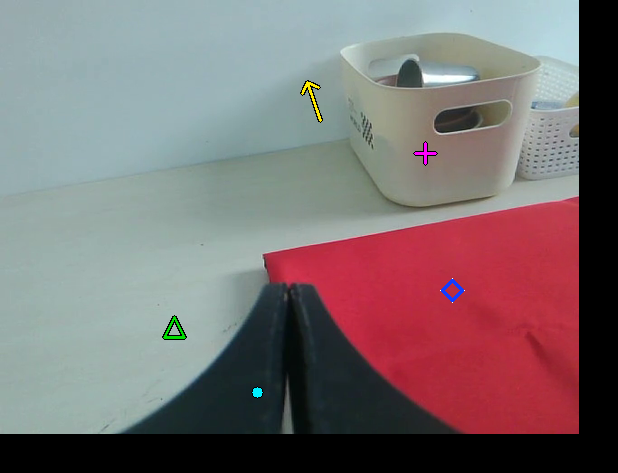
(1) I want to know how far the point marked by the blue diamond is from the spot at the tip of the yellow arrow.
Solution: Approx. 15.2 inches
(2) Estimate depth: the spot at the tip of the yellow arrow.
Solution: Approx. 25.7 inches
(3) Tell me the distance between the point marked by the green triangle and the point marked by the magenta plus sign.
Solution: Approx. 11.8 inches
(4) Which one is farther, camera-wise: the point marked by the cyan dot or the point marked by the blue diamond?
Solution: The point marked by the blue diamond
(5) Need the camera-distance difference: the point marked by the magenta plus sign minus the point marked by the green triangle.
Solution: Approx. 3.1 inches
